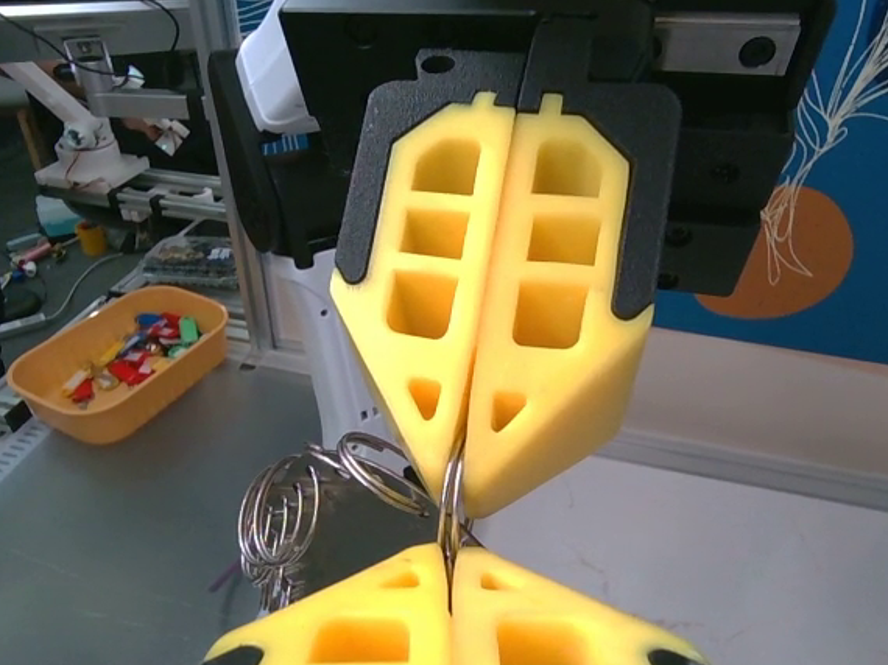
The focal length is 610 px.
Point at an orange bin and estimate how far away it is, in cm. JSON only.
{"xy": [117, 411], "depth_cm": 67.8}
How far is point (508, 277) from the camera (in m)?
0.092
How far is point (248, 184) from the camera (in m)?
0.384
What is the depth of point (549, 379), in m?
0.087
